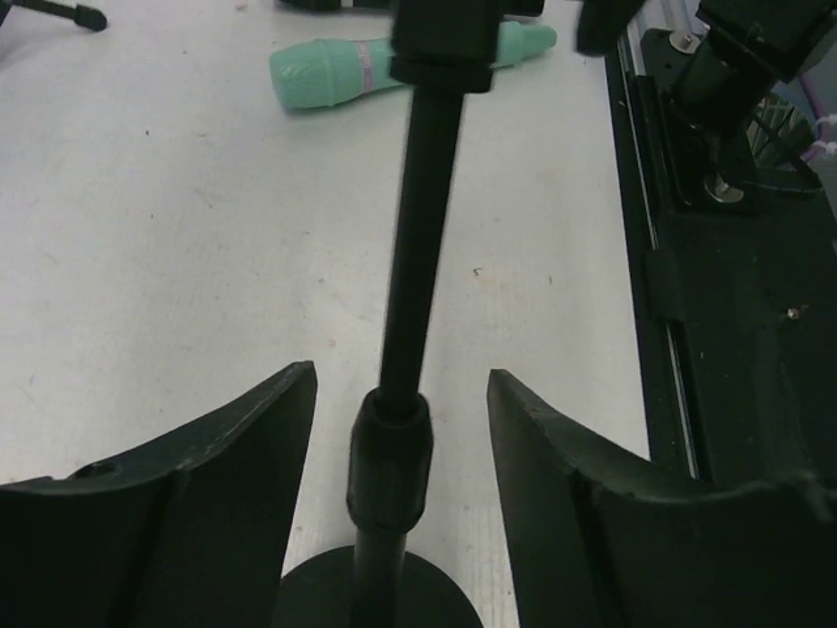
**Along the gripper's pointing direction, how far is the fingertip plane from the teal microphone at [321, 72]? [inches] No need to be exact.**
11 in.

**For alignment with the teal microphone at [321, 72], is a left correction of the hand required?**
Yes.

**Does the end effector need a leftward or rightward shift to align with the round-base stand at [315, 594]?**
Left.

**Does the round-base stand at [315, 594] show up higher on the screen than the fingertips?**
No.

